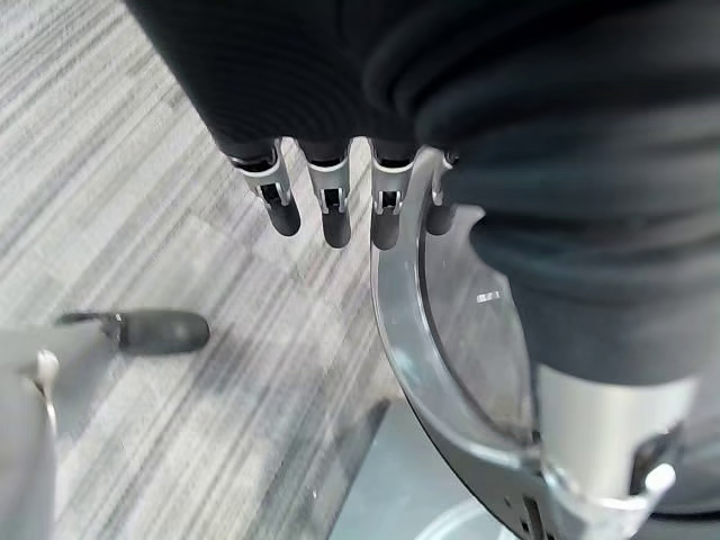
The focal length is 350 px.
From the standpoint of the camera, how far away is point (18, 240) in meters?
0.47

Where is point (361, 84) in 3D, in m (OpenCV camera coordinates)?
(-0.001, -0.039, 0.067)

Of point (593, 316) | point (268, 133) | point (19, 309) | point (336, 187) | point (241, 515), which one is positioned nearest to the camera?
point (593, 316)

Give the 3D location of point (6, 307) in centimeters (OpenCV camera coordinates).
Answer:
(-47.1, 2.1, 45.6)

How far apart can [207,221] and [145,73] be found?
0.814 ft

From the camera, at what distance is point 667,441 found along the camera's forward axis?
6.8 cm

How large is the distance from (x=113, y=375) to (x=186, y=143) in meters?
0.37

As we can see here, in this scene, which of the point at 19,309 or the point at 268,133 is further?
the point at 19,309

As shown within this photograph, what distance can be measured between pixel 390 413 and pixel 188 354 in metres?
0.33

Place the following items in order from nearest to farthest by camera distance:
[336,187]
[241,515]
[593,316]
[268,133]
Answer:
[593,316] < [268,133] < [336,187] < [241,515]

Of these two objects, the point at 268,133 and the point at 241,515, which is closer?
the point at 268,133

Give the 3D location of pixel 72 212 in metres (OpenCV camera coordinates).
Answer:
(-0.417, -0.112, 0.498)

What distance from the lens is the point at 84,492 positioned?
0.47 metres

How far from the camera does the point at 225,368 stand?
1.812 ft

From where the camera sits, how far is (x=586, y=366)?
6.5 centimetres

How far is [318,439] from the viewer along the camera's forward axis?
1.992ft

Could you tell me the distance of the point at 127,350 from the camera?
492mm

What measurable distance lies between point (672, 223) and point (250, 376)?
0.58 metres

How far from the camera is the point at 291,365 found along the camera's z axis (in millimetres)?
598

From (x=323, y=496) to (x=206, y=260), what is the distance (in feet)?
1.42

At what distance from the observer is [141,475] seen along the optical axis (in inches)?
19.29

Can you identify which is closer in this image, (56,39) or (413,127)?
(413,127)

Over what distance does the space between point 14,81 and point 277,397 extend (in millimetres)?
592
